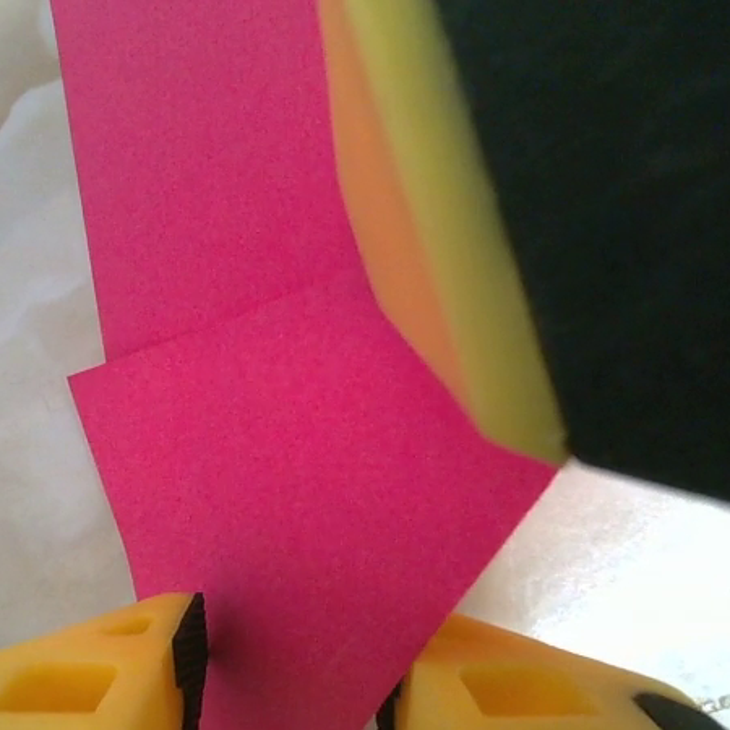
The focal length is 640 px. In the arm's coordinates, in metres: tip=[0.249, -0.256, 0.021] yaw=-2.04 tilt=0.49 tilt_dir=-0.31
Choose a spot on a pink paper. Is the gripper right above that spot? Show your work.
Pink paper: pixel (292, 474)
Where the gripper would land: (290, 627)
Offset right in the image ≈ 0.001 m
Offset up in the image ≈ 0.023 m
Image right, in the arm's axes = (cos(yaw), sin(yaw)) = (cos(-2.04), sin(-2.04)) = (-0.452, -0.892)
Image up, in the arm's axes = (-sin(yaw), cos(yaw)) = (0.892, -0.452)
Move = offset right · image right + offset up · image up = 0.001 · (-0.452, -0.892) + 0.023 · (0.892, -0.452) = (0.020, -0.011) m
Goal = tip + move = (0.249, -0.256) + (0.020, -0.011) = (0.269, -0.267) m
Distance to move = √(0.020² + (-0.011)²) = 0.023 m
Lined up (within 0.02 m)? 0.023 ≥ 0.02, so no
